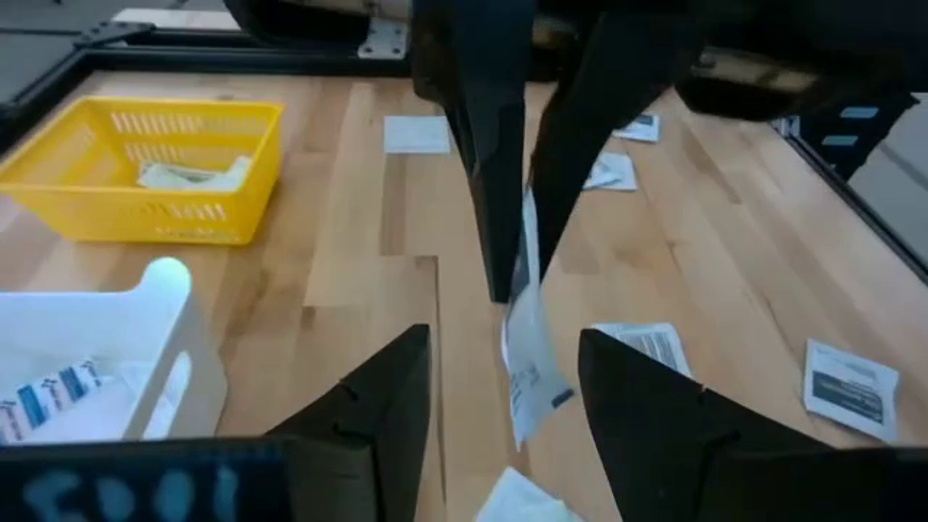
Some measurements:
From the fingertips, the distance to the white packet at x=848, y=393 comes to 28 centimeters.
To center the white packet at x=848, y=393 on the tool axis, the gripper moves 21 centimeters right and 11 centimeters down.
